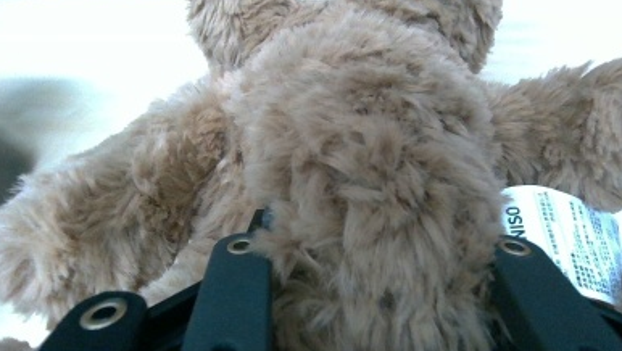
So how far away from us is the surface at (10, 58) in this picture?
420 millimetres
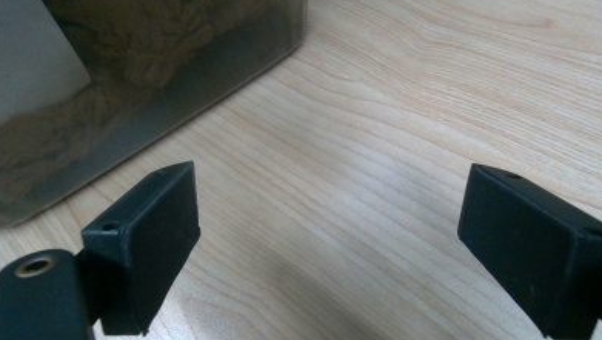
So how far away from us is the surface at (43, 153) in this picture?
134 millimetres
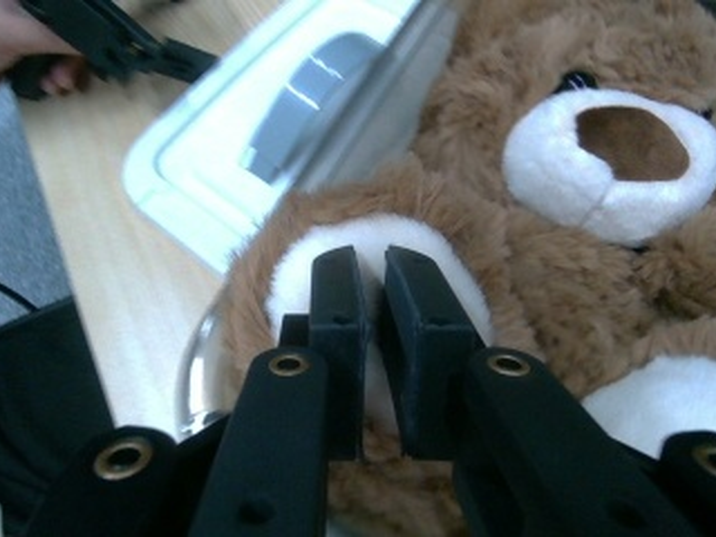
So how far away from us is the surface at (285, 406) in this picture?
64 millimetres
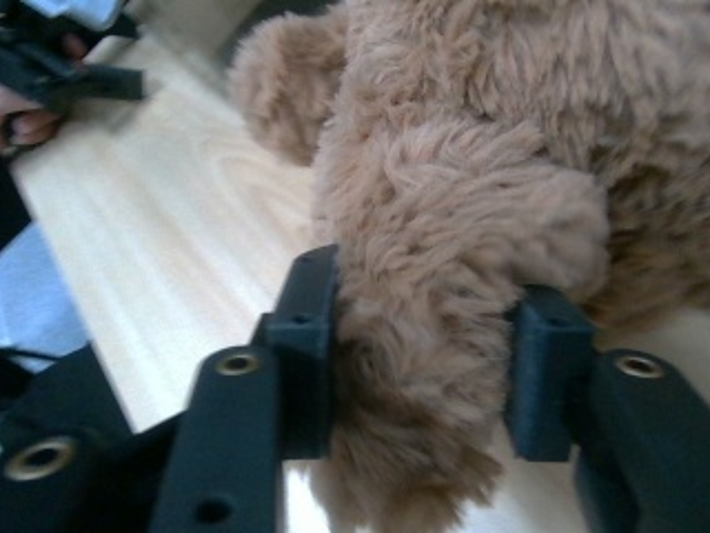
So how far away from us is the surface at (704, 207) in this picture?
136 millimetres
